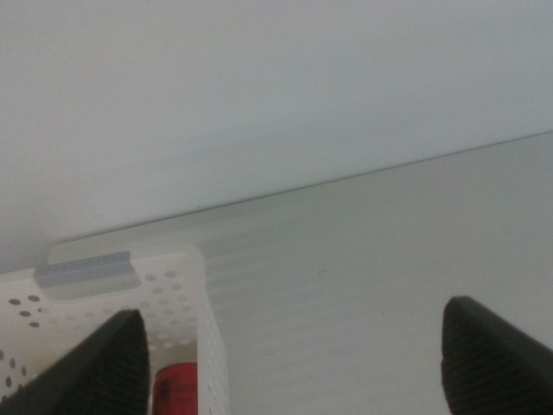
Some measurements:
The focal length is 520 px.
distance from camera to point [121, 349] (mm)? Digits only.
100

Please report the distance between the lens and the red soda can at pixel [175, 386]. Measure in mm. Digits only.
451

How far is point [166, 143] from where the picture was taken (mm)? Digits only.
533

